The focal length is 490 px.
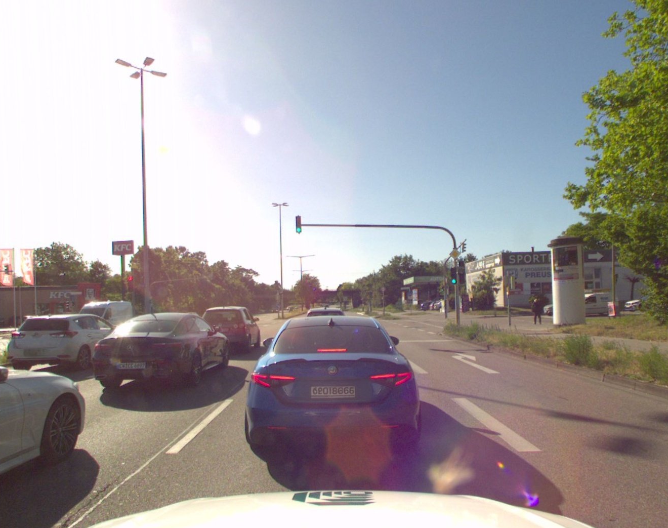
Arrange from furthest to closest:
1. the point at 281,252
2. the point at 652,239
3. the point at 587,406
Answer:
the point at 281,252
the point at 652,239
the point at 587,406

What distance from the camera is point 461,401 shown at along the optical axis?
25.3 feet

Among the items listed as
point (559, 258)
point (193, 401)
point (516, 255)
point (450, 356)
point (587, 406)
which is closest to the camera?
point (587, 406)

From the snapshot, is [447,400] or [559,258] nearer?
[447,400]

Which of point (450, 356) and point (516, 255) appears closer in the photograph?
point (450, 356)

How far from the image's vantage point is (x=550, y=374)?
1065 cm

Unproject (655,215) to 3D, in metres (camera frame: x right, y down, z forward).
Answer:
(10.39, -1.51, 16.28)

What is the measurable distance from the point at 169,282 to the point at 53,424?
70.0 meters

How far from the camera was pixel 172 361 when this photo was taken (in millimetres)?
8648

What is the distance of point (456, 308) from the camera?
6240 cm

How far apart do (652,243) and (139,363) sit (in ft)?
51.2

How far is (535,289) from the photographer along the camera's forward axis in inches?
2179

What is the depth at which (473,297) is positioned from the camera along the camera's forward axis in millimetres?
55171

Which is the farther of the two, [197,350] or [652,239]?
[652,239]

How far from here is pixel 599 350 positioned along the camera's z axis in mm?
12590

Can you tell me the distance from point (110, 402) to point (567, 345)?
31.8 ft

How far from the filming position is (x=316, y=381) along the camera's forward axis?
4.49 meters

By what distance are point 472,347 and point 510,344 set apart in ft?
7.56

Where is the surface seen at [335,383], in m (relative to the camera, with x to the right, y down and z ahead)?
(0.01, 1.14, 4.63)

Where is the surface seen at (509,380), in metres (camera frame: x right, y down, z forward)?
(3.54, 2.34, 9.83)

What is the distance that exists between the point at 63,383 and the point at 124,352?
3.80 meters

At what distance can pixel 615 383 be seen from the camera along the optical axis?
9.34 m

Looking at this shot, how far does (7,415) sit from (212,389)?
5.15 m
